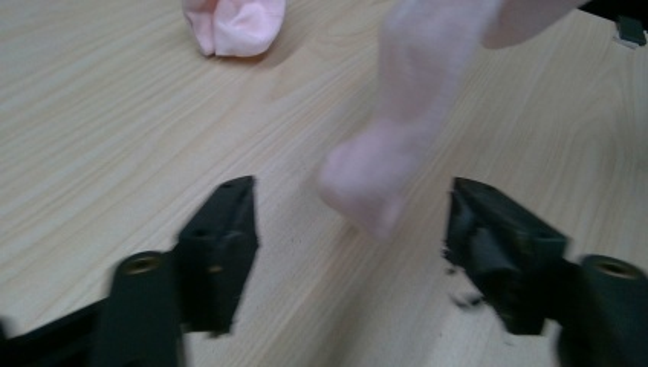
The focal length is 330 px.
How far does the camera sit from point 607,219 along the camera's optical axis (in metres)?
0.183

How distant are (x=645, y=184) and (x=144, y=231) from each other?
284mm

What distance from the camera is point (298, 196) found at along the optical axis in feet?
0.568

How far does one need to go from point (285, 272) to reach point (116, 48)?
0.663 ft

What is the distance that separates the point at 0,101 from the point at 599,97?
40.0cm

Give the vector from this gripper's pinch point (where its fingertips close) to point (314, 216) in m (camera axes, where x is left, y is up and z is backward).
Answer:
(0.015, -0.009, -0.054)

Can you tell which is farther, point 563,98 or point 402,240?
point 563,98

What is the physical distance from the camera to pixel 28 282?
13.7 cm

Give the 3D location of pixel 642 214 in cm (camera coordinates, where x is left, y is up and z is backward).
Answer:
(-18.0, -1.8, -18.7)

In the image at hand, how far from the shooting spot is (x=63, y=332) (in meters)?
0.060

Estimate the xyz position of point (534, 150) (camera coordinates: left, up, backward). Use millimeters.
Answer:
(-133, 21, -208)

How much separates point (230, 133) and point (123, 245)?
0.081 meters

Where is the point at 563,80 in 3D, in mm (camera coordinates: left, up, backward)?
(-186, 81, -257)

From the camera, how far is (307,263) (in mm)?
152

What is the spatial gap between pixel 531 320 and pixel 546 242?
1.9cm

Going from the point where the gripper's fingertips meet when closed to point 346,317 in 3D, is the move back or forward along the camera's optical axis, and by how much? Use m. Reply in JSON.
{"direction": "forward", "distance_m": 0.026}

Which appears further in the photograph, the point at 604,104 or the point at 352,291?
the point at 604,104

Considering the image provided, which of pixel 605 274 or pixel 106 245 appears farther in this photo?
pixel 106 245

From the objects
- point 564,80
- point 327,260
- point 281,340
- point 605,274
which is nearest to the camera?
point 605,274

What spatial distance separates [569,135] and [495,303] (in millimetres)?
202

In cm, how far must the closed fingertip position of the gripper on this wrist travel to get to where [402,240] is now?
6.1

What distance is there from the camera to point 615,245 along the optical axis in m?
0.173

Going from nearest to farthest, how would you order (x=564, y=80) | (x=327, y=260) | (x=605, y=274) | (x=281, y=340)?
(x=605, y=274) < (x=281, y=340) < (x=327, y=260) < (x=564, y=80)

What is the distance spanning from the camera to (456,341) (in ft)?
0.451

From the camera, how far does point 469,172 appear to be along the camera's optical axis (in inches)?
7.61

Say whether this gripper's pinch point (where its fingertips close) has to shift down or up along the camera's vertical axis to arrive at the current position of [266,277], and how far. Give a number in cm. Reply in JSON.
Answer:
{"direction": "down", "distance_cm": 3.4}

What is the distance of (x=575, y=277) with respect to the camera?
6.4 centimetres
